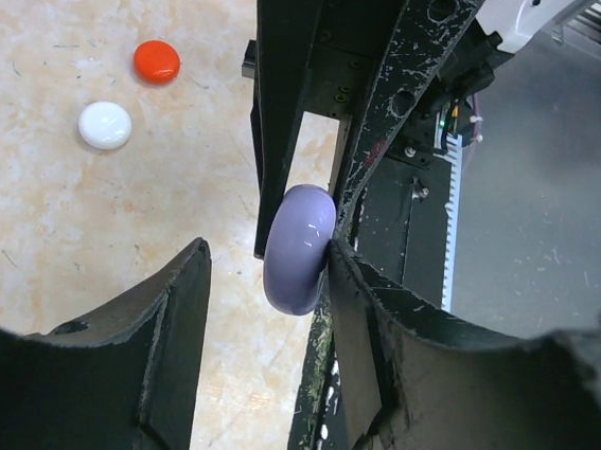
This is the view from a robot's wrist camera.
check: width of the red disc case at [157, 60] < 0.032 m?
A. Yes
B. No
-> B.
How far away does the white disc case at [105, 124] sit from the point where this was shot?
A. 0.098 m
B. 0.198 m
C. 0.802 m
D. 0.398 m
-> D.
